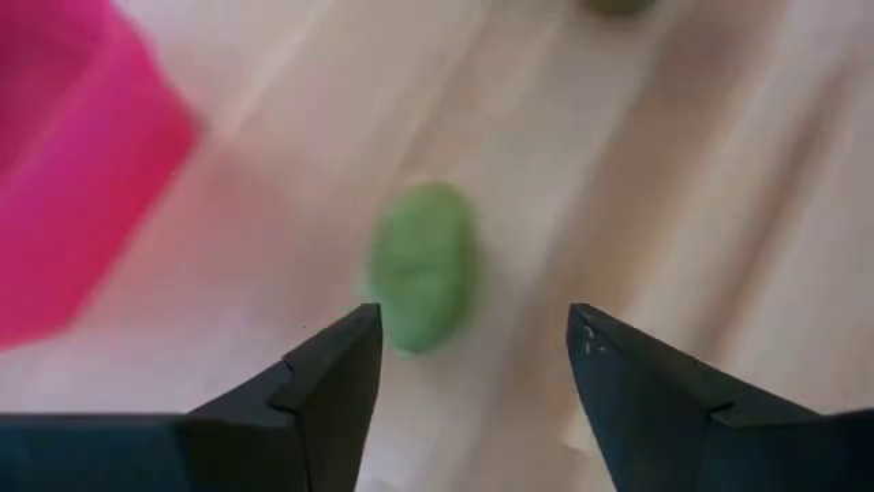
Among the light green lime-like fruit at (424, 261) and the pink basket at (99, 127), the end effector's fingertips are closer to the light green lime-like fruit.
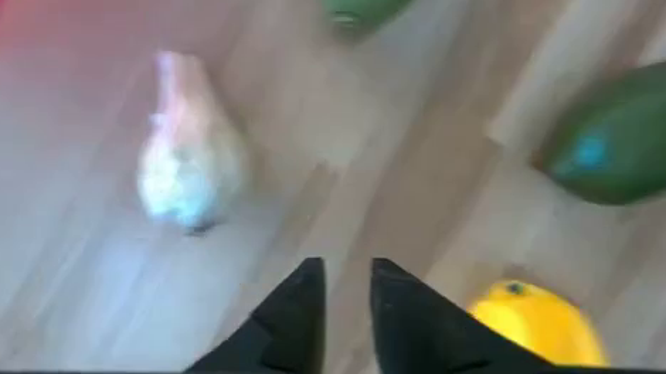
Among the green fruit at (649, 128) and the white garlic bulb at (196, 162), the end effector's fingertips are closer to the white garlic bulb.
